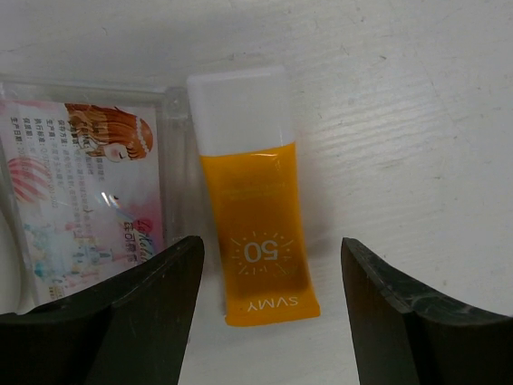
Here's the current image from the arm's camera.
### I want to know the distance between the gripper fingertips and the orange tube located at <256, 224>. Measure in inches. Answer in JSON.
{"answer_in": 0.6}

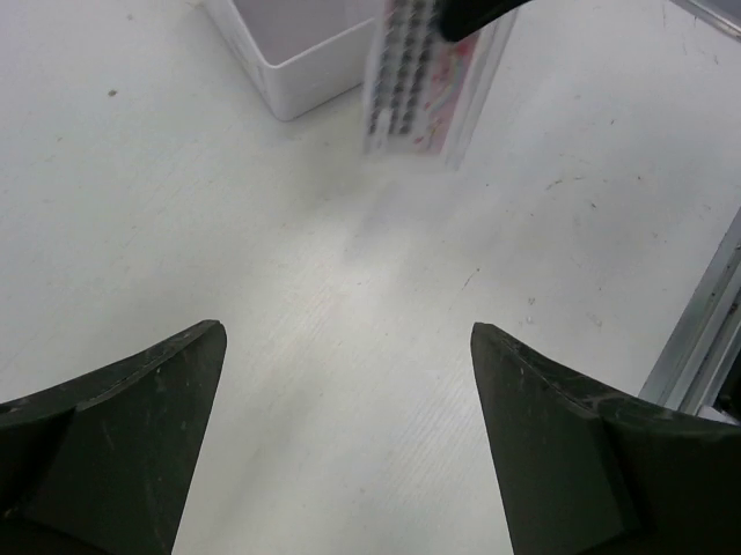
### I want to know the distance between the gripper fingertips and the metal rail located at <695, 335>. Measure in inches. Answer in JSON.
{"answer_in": 13.5}

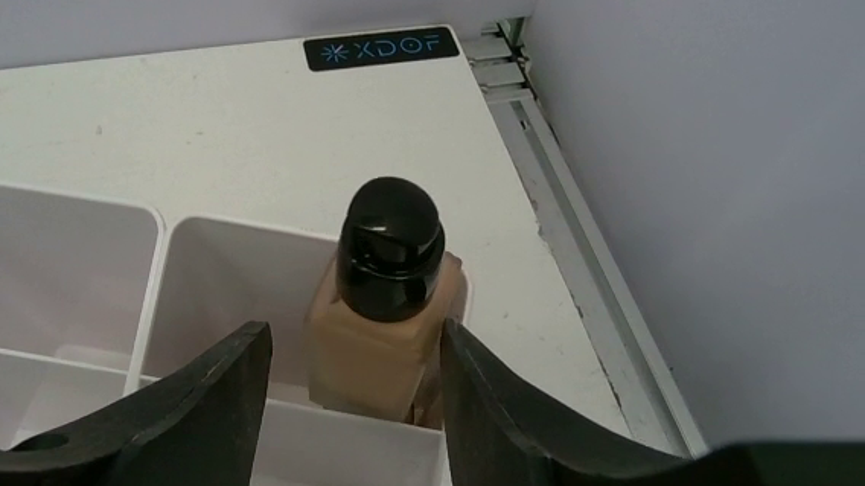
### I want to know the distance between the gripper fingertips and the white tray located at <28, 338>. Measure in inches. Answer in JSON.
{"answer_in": 7.9}

